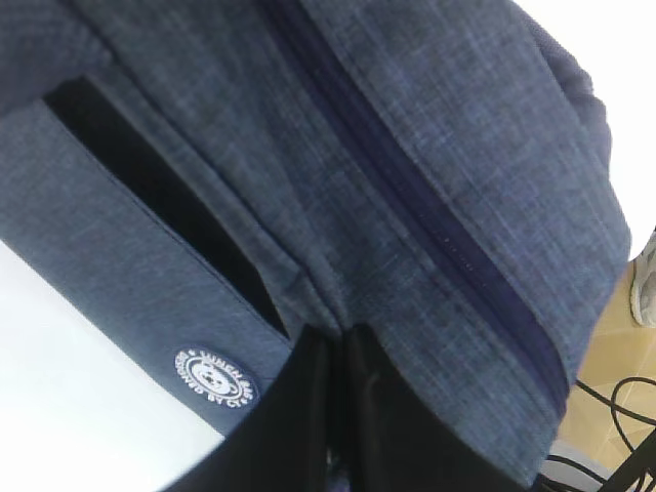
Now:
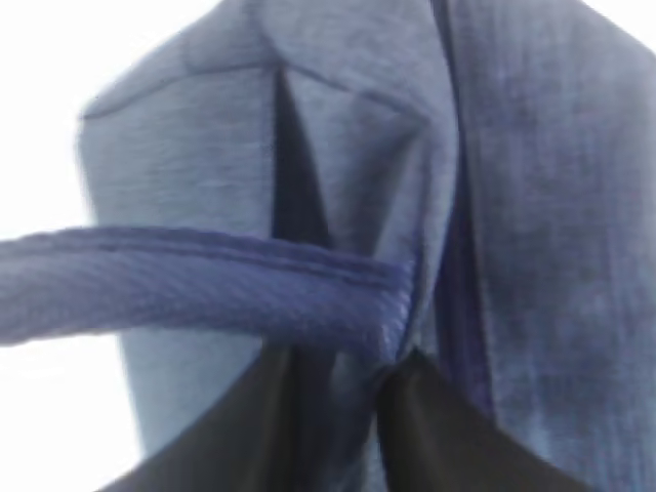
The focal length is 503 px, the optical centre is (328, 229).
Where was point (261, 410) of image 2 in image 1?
on the gripper
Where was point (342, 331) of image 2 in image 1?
moved
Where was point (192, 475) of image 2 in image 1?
on the gripper
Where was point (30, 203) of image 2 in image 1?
out of view
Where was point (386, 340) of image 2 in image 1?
moved
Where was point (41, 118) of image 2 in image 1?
out of view
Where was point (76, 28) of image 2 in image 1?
out of view
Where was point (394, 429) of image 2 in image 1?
on the gripper
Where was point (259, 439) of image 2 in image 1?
on the gripper
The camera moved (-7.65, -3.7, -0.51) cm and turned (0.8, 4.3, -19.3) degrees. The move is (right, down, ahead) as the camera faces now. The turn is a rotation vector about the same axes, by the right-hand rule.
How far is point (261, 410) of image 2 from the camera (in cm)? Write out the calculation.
Match in image 1: it moves with the camera, so can't triangulate
Depth by eye ≈ 7.9 cm
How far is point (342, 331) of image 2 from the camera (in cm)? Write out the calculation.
Match in image 1: it moved, so can't triangulate
Depth by eye ≈ 8.8 cm
